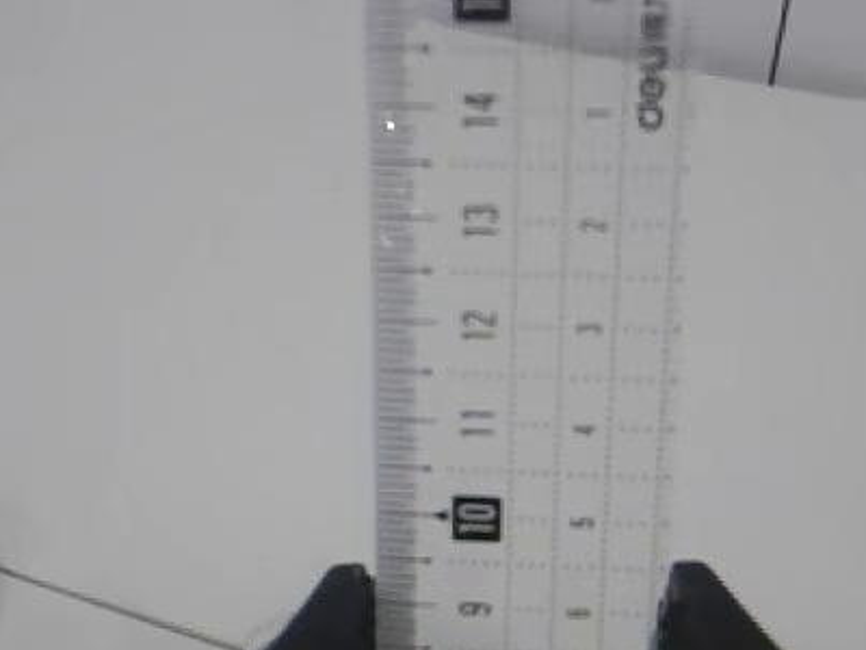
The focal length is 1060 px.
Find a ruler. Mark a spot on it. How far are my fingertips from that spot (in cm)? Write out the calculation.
Where the fingertips would meet: pixel (511, 594), depth ~ 12.1 cm
Ruler: pixel (529, 109), depth ~ 10.8 cm
Ahead = object depth - fingertip depth = 10.8 - 12.1 = -1.3 cm
Right of the fingertips ~ 0.2 cm
Down from the fingertips ~ -5.2 cm
Distance = sqrt(ahead**2 + right**2 + down**2) = sqrt((-1.3)**2 + 0.2**2 + (-5.2)**2) = 5.4 cm
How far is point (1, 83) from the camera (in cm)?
76.3
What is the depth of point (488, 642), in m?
0.120
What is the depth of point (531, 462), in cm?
11.5
